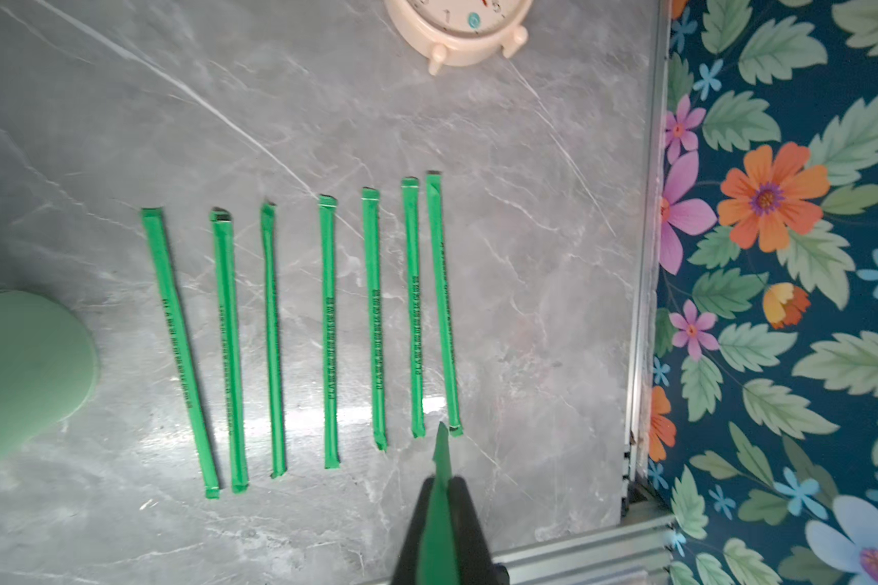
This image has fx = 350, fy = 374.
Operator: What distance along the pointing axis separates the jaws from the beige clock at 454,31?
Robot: approx. 26.0 cm
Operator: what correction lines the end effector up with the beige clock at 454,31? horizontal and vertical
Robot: 1.2 cm right, then 14.1 cm up
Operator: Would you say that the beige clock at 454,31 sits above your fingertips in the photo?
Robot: yes
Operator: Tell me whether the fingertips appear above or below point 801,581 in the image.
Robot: above
